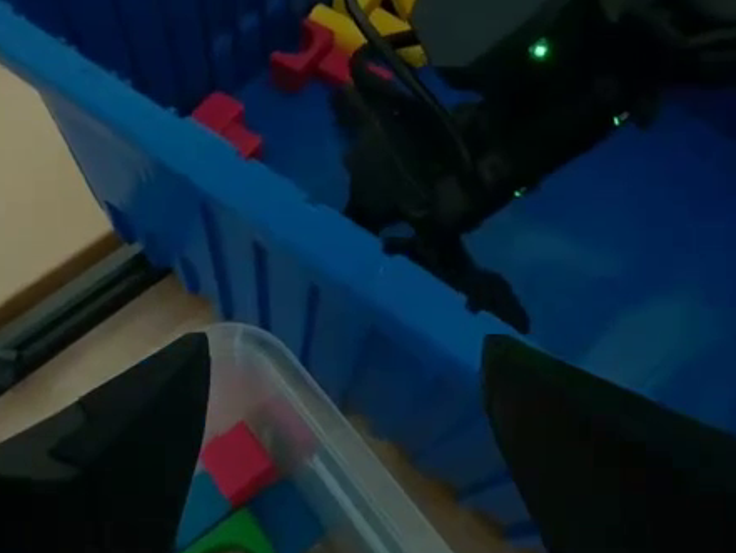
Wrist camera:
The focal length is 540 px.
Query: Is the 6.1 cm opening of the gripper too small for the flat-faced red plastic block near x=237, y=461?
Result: no
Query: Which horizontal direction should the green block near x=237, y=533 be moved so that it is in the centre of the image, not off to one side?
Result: right
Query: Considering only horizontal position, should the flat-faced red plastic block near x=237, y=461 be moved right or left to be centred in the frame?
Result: right
